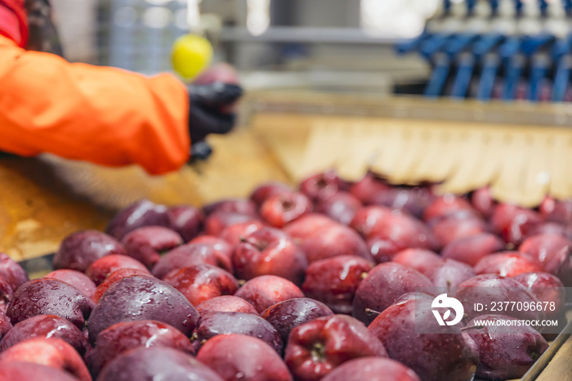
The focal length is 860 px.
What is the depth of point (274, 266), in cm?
84.7
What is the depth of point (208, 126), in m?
1.128
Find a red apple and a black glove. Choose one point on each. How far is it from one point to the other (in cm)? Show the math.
Red apple: at (141, 306), depth ≈ 67.6 cm
Black glove: at (210, 114), depth ≈ 113.8 cm
Difference in the image plane ≈ 19.2 cm
Depth difference = 113.8 − 67.6 = 46.2 cm
Distance = √(difference in the image plane² + depth difference²) = √(19.2² + 46.2²) = 50.0 cm
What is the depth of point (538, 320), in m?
0.763
